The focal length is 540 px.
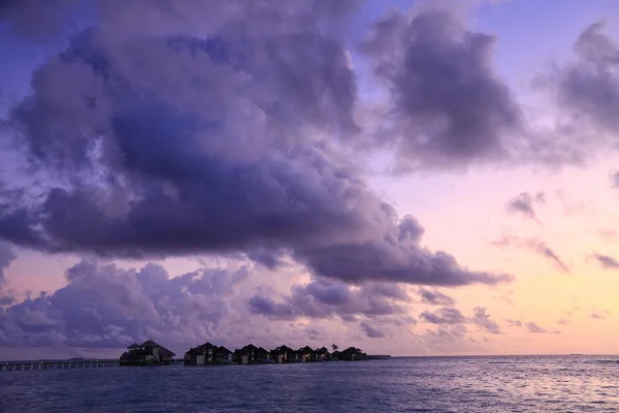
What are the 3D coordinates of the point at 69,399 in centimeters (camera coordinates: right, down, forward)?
(-3300, 2647, 7394)

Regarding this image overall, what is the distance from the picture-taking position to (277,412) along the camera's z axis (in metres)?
58.2

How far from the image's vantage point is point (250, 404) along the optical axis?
6581 cm

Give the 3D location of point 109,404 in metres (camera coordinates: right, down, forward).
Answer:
(-24.75, 24.49, 66.62)

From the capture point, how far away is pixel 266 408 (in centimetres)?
6172

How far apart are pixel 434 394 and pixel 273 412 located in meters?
31.4

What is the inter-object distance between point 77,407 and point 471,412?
45.3 m

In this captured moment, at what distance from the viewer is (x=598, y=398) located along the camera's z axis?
73.8 m

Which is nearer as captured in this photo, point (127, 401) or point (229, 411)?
point (229, 411)

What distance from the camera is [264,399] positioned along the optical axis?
71.8m

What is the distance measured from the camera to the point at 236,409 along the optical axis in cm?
6091

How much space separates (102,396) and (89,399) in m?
2.89

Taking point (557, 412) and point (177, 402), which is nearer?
point (557, 412)

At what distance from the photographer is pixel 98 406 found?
6469cm

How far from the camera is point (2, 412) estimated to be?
59188 millimetres

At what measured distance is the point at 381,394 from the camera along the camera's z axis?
7812cm

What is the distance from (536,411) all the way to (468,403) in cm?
929

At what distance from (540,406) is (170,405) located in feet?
147

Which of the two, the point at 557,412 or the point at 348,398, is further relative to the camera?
the point at 348,398

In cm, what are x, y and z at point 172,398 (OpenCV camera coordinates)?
(-1901, 2662, 7475)

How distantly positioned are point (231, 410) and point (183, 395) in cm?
2012
